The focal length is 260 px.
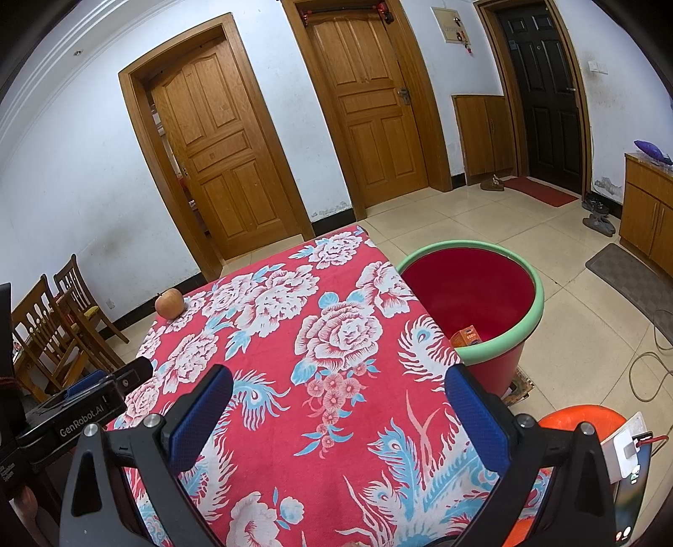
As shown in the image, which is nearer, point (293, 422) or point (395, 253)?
point (293, 422)

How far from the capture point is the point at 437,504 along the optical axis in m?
0.134

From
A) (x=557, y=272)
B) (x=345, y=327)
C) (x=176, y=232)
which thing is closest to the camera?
(x=345, y=327)

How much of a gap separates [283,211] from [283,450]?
206.0 cm

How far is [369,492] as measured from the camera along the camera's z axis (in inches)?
6.25

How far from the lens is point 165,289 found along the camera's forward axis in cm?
190.0

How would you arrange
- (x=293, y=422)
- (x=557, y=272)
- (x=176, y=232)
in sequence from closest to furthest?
1. (x=293, y=422)
2. (x=557, y=272)
3. (x=176, y=232)

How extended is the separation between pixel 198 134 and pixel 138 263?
1.184 m

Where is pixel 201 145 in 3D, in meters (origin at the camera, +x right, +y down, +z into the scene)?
(-1.107, -1.203, 1.648)

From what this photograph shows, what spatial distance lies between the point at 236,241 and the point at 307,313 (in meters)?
2.059

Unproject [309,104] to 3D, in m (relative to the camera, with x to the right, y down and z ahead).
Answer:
(-0.194, -1.334, 1.468)

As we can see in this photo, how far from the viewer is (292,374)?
0.285m

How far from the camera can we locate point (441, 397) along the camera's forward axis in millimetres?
209

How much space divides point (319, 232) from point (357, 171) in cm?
62.9

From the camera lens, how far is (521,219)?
1393 mm

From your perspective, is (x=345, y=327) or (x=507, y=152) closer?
(x=345, y=327)

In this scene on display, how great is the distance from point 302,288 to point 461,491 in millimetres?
364

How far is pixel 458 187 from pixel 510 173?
74.5cm

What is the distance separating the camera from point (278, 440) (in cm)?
21.9

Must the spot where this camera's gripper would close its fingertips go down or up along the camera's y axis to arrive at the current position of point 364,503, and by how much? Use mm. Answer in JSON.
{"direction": "down", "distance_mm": 128}

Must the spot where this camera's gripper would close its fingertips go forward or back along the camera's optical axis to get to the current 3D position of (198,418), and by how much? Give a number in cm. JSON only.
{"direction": "back", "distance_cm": 5.3}

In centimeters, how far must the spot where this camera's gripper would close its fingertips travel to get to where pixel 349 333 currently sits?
18.4

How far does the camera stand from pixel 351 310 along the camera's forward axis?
0.345 metres

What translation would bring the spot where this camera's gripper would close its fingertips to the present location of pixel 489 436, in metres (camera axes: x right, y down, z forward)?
(0.049, 0.011, -0.064)

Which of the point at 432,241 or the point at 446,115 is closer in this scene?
the point at 432,241

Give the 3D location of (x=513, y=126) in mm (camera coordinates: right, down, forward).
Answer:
(1772, -1664, 1731)

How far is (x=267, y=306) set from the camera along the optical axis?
0.417 meters
